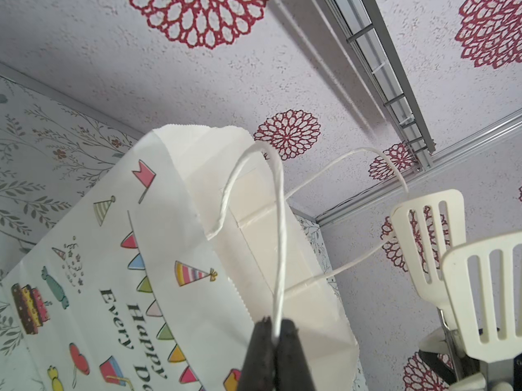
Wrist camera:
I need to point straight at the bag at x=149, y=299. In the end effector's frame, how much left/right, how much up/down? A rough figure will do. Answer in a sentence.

It's 8cm to the left and 6cm down.

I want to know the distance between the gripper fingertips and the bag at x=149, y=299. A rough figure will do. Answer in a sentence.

The bag is 12cm away.

